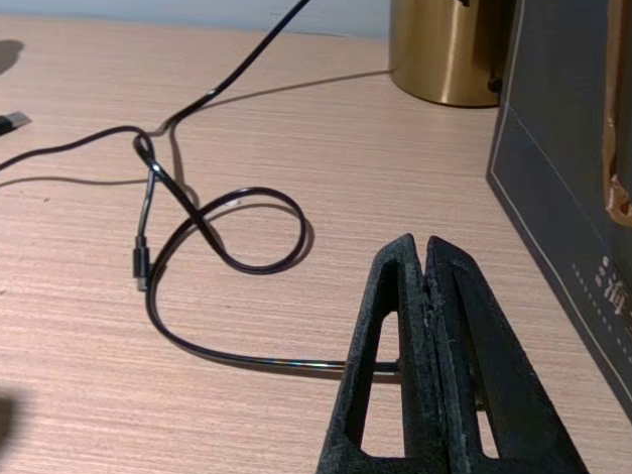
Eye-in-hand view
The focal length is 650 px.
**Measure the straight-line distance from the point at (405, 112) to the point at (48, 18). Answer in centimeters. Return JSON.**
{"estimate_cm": 35.7}

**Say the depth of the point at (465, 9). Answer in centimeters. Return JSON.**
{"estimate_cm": 44.7}

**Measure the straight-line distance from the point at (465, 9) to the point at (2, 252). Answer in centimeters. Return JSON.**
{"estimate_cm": 32.8}

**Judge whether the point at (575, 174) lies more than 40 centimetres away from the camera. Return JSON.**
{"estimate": false}

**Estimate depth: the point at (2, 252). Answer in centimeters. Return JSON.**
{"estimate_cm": 37.6}

